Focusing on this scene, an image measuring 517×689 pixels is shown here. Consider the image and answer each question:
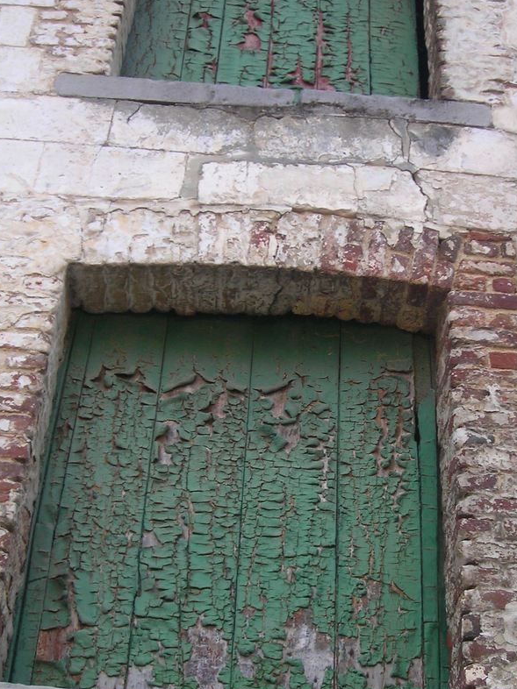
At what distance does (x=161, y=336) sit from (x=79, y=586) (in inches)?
39.5

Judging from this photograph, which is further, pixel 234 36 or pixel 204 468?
pixel 234 36

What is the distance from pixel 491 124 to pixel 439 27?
0.63m

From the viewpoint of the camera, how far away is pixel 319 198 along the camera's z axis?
4.04 metres

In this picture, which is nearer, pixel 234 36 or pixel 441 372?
pixel 441 372

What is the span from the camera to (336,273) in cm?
384

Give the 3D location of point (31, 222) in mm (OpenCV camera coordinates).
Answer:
(-829, -447, 3965)

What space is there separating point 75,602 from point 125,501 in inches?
14.8

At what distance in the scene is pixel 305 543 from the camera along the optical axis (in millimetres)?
3539

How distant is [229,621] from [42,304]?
127 cm

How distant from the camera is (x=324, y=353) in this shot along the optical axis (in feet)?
13.0

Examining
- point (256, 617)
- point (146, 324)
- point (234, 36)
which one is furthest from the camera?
point (234, 36)

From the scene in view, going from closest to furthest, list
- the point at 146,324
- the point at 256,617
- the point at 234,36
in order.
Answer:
the point at 256,617, the point at 146,324, the point at 234,36

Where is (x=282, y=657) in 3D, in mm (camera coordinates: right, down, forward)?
(74, 983, 3351)

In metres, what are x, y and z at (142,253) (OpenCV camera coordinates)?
(-0.41, -0.33, 3.87)

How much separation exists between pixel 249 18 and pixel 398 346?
6.20 ft

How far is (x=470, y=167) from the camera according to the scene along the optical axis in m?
4.18

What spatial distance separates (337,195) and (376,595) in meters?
1.50

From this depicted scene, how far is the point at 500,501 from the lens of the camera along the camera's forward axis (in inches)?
133

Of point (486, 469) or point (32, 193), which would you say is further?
point (32, 193)

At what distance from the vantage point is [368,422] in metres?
3.80

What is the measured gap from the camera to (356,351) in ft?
13.1

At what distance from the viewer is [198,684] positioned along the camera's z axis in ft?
10.8
